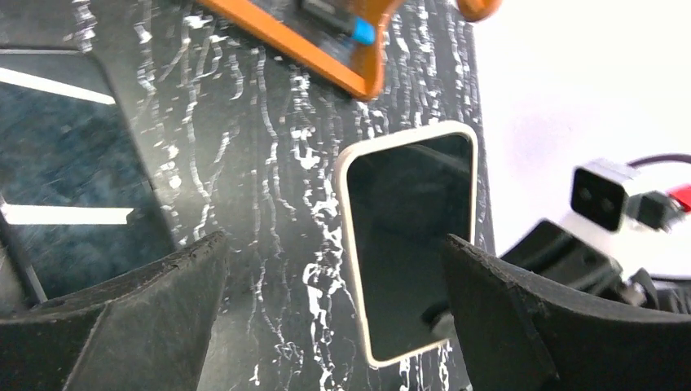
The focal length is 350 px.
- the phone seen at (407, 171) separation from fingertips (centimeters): 5.0
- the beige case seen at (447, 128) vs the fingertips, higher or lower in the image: higher
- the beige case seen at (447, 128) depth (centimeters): 16.7
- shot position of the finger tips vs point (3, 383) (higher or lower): higher
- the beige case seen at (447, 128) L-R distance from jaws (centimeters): right: 5.4
